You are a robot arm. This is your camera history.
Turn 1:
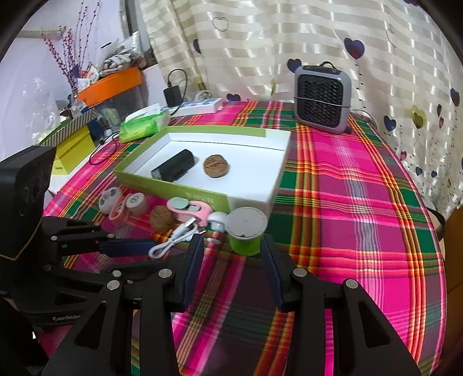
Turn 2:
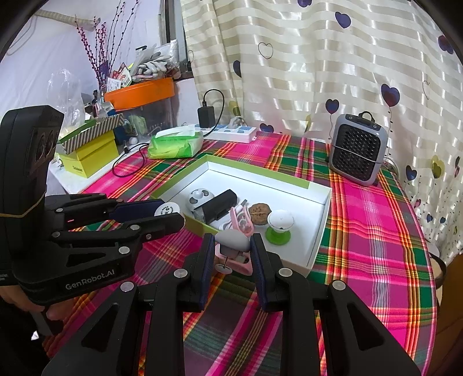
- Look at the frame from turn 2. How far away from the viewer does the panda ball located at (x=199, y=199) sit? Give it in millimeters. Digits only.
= 263
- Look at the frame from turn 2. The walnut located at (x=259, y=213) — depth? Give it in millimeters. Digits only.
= 227
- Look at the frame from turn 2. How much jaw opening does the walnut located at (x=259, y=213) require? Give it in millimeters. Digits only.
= 28
